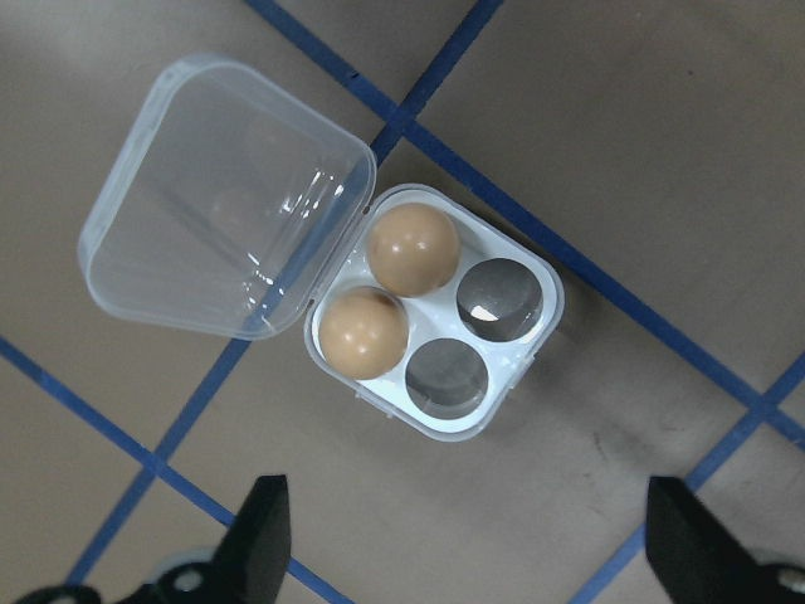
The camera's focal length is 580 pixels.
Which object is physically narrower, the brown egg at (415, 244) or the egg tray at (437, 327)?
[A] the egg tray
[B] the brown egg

[B]

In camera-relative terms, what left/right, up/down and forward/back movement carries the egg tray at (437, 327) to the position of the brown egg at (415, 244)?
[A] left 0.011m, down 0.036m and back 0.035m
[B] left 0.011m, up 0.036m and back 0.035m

[B]

